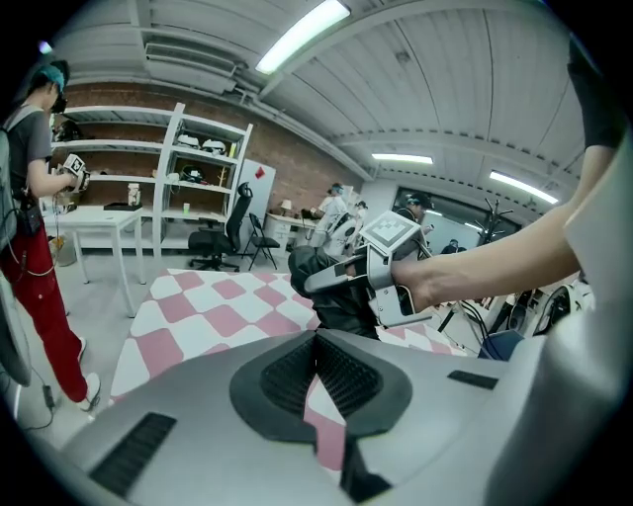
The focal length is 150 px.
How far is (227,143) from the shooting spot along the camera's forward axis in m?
1.979

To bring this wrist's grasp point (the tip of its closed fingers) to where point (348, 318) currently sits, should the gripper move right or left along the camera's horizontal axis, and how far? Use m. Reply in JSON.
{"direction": "right", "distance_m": 0.042}

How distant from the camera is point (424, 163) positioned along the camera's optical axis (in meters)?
2.722

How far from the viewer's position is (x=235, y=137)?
1799mm

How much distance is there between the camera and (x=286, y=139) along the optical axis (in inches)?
103.71

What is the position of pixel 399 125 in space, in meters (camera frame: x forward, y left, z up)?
(1.856, -1.393, 2.199)

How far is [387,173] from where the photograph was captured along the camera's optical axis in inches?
157.63

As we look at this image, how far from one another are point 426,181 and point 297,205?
3.588 meters

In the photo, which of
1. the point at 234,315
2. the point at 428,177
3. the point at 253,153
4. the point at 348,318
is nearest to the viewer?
the point at 348,318

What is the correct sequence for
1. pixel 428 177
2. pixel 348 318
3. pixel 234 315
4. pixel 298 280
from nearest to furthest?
pixel 348 318
pixel 298 280
pixel 234 315
pixel 428 177

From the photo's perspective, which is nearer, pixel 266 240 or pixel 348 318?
pixel 348 318

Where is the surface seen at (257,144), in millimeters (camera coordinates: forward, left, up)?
(2353, 1114, 2095)

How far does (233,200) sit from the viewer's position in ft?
6.730

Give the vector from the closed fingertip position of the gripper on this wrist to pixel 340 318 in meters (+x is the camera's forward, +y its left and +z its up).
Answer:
(0.108, -0.029, -0.045)

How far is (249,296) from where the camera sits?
366 mm

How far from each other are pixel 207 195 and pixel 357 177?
4147mm

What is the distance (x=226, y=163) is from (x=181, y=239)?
4.388 ft

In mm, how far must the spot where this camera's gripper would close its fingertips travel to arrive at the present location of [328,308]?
118

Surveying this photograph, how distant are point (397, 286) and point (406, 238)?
2.45 inches

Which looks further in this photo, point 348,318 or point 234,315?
point 234,315

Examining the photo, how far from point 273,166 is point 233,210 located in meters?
1.629

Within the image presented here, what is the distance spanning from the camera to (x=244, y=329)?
0.266 metres

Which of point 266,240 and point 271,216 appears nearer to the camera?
point 266,240

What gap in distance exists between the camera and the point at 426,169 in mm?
2919

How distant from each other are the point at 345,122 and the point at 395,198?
2666 millimetres

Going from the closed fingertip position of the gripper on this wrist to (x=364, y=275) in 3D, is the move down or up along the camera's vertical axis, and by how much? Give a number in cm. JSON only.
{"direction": "up", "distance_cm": 2.5}

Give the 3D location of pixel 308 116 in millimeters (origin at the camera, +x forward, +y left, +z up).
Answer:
(2348, 167, 2779)
